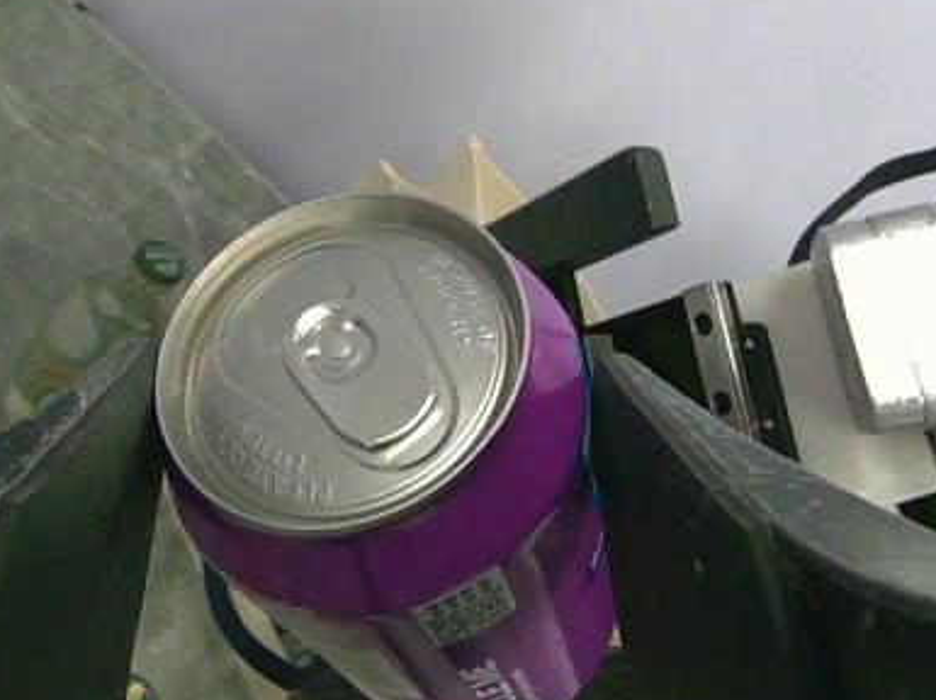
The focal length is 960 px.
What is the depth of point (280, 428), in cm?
12.7
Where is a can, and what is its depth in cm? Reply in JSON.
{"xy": [375, 380], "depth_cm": 12.7}
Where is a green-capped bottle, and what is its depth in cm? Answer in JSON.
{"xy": [110, 307], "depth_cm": 50.4}
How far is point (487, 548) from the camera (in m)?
0.123
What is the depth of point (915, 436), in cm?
20.2
